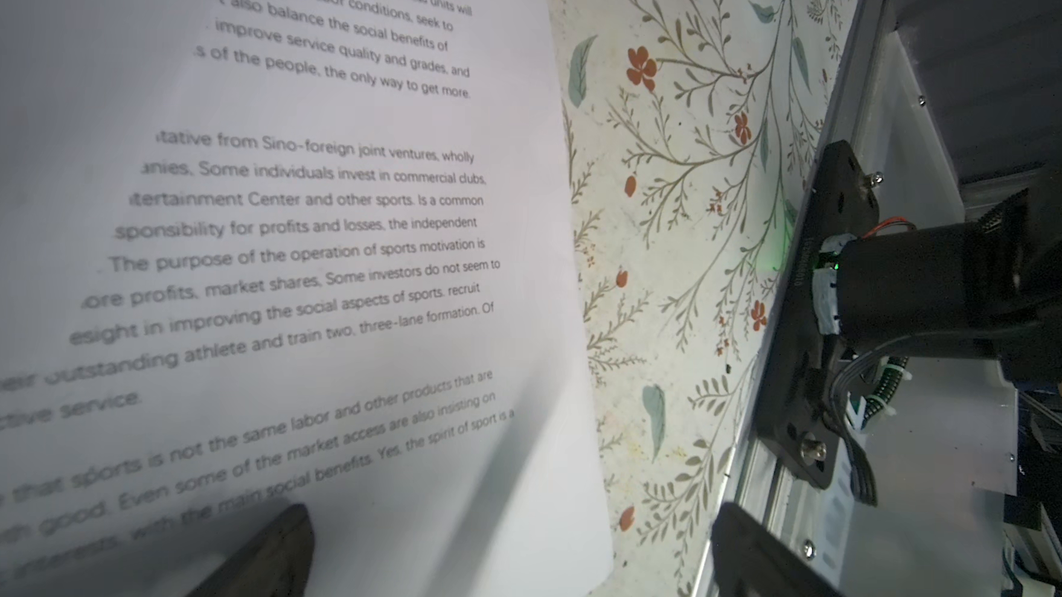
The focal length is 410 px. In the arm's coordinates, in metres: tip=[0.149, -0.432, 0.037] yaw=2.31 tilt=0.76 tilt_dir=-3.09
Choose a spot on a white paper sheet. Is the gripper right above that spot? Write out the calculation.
White paper sheet: pixel (101, 74)
Where the gripper would land: (455, 491)
Gap right in the image ≈ -0.081 m
Gap up in the image ≈ 0.093 m
Image right, in the arm's axes = (cos(yaw), sin(yaw)) = (cos(2.31), sin(2.31)) = (-0.674, 0.739)
Image up, in the arm's axes = (-sin(yaw), cos(yaw)) = (-0.739, -0.674)
Move = gap right × image right + gap up × image up = -0.081 × (-0.674, 0.739) + 0.093 × (-0.739, -0.674) = (-0.014, -0.123) m
New position = tip + move = (0.149, -0.432) + (-0.014, -0.123) = (0.135, -0.555) m
Length of the move = √((-0.014)² + (-0.123)²) = 0.124 m
Lined up (within 0.02 m)? 0.124 ≥ 0.02, so no
